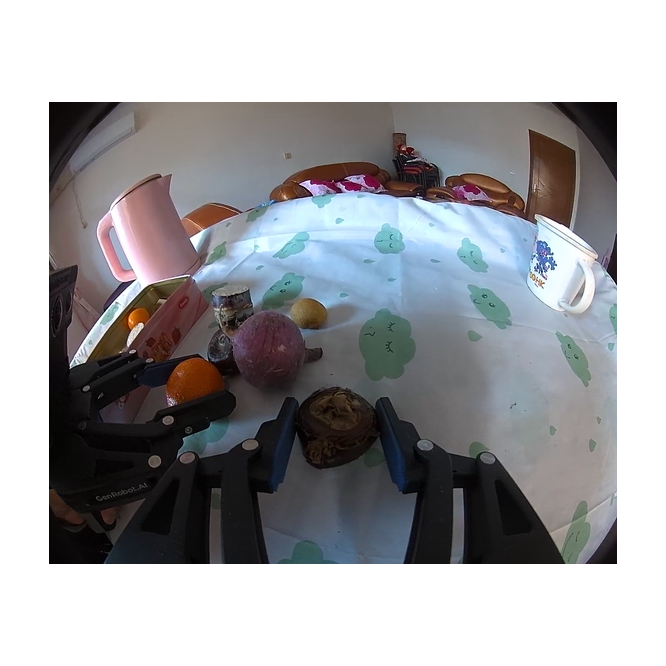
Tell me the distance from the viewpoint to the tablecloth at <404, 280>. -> 21 cm
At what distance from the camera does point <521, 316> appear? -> 16 cm
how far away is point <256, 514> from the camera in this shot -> 5 cm
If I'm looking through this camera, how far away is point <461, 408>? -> 12 cm
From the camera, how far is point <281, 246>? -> 32 cm
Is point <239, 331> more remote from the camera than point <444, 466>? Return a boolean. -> true
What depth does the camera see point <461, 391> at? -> 12 cm
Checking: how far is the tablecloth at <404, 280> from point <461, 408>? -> 14 cm
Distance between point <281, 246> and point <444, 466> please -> 35 cm
